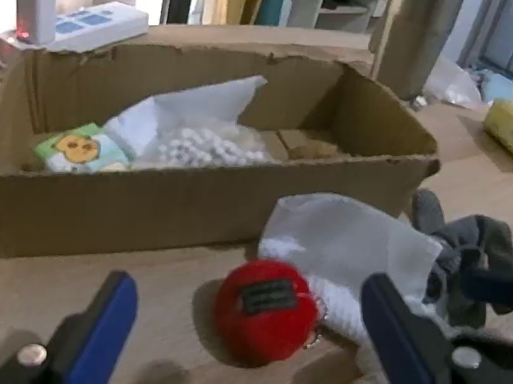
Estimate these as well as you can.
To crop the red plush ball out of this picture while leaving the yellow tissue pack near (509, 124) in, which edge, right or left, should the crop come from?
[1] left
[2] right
[1] left
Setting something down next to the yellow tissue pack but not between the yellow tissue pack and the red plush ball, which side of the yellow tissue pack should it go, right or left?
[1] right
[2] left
[1] right
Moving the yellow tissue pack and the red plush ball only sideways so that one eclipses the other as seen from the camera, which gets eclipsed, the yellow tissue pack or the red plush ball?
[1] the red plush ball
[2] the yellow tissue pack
[2] the yellow tissue pack
